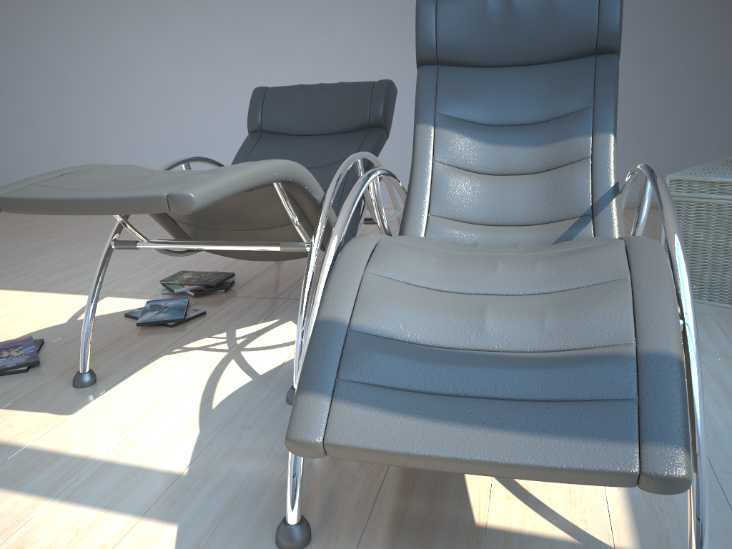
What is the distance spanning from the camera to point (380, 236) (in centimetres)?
157

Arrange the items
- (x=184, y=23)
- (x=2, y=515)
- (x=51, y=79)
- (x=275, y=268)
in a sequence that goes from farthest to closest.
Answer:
(x=51, y=79), (x=184, y=23), (x=275, y=268), (x=2, y=515)

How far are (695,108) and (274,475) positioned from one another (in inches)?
160

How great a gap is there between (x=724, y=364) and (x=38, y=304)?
2892mm

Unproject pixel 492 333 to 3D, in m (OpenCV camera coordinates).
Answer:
(0.24, 0.11, 1.19)

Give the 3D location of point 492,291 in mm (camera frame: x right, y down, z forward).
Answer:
(260, 35, 1305)

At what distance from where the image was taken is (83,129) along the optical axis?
5565mm

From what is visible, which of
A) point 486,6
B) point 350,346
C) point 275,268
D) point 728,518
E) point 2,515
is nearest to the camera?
point 350,346

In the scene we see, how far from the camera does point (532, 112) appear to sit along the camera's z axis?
2.21m

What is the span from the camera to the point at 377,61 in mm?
4777

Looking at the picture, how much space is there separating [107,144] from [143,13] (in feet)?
3.81

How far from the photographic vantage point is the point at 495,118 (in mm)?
2242

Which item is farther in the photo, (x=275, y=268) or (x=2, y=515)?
(x=275, y=268)

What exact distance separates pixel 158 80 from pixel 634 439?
5158mm

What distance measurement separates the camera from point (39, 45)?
5.45 metres

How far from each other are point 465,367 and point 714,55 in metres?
4.09

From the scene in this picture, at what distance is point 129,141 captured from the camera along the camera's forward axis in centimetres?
549

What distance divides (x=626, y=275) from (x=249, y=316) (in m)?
1.79

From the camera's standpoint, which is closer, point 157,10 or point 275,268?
point 275,268

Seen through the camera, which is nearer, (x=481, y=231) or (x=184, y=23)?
(x=481, y=231)

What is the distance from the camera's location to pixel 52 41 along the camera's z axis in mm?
5411

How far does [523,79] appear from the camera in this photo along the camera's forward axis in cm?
228

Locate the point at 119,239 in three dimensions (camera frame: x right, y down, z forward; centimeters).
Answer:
(-172, -25, 443)
